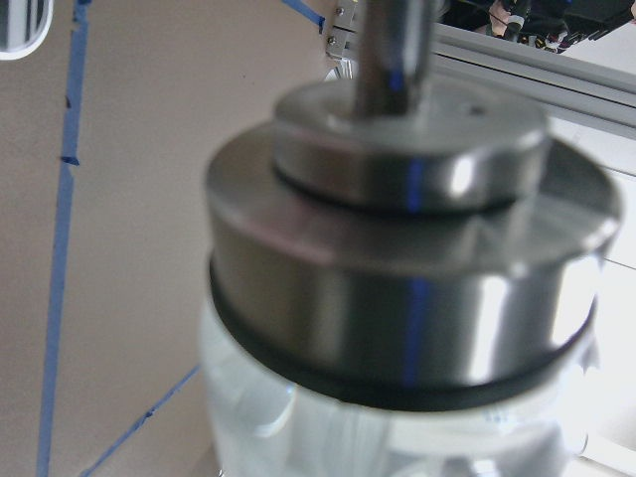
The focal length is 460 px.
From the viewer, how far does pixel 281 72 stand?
0.465m

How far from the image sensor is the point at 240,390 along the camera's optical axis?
0.269m

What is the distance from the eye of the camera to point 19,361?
0.836 feet

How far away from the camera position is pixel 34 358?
0.265 meters

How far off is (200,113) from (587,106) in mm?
407

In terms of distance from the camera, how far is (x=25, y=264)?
0.774 feet

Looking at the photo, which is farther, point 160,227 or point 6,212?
point 160,227

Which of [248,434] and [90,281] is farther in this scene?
[90,281]

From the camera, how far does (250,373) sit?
0.269 m

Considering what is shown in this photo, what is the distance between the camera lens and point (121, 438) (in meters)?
0.406

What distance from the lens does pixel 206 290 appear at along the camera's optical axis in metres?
0.472

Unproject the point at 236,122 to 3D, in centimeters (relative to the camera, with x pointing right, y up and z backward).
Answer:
(-7.4, 10.1, -40.8)

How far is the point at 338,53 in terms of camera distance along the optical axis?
0.545 m

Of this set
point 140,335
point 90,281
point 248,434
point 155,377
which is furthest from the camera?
point 155,377

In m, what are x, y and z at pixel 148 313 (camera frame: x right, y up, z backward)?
(-0.139, -0.062, -0.375)

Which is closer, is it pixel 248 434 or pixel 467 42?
pixel 248 434

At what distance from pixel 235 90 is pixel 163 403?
1.040 feet

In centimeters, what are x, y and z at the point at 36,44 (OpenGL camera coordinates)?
(-10.9, 7.4, -17.6)

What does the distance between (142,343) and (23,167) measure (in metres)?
0.208

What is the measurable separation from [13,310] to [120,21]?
6.35 inches

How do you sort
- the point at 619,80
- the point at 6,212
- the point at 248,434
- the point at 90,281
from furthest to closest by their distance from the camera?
the point at 619,80 > the point at 90,281 > the point at 248,434 > the point at 6,212

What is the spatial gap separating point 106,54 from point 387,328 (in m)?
0.207
